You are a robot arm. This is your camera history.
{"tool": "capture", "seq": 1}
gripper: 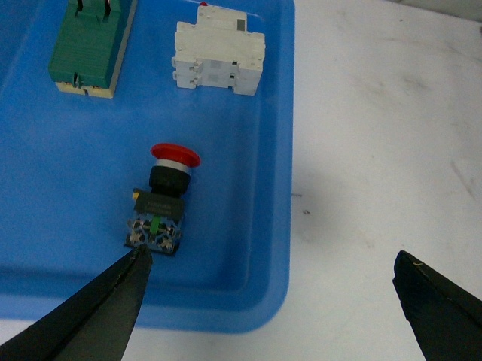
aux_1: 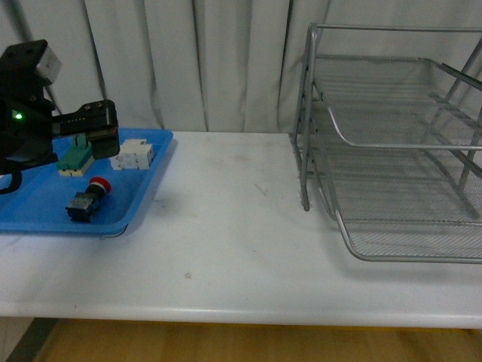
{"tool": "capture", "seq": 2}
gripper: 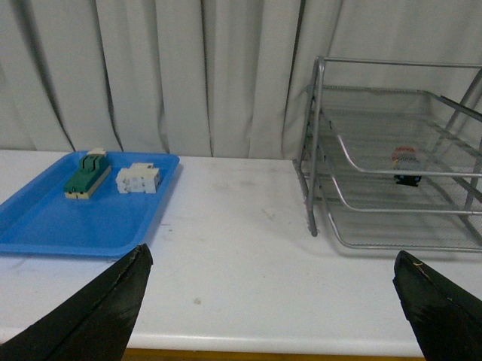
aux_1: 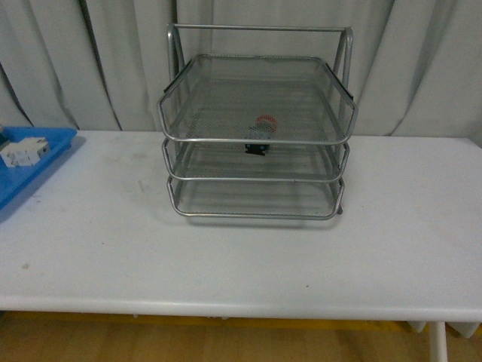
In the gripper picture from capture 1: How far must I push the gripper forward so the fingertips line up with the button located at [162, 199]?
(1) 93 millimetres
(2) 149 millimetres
1
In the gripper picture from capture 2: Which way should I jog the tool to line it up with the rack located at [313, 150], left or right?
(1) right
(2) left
1
